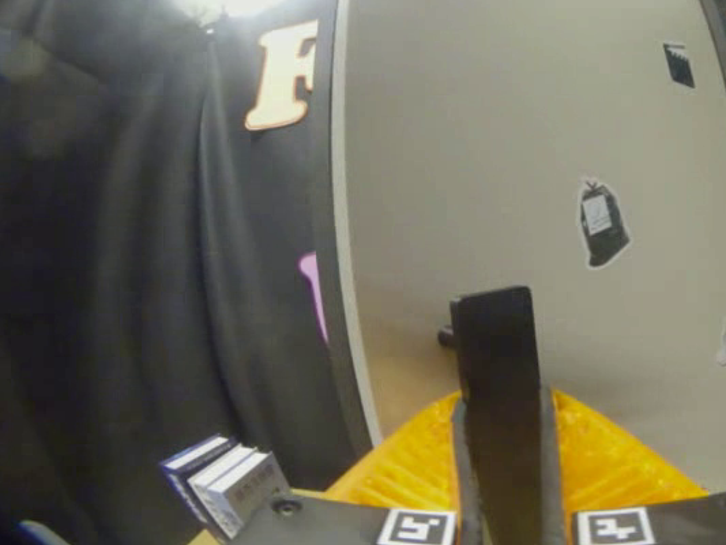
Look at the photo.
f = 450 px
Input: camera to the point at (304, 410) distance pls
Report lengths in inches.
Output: approximately 35.7 in
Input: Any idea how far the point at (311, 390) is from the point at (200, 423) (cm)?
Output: approximately 28.3 cm
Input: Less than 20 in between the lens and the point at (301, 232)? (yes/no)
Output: no
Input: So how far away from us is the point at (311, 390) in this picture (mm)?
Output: approximately 898 mm
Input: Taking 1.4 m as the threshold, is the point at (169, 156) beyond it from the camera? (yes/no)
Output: no
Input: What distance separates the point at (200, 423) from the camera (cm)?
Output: approximately 89.3 cm
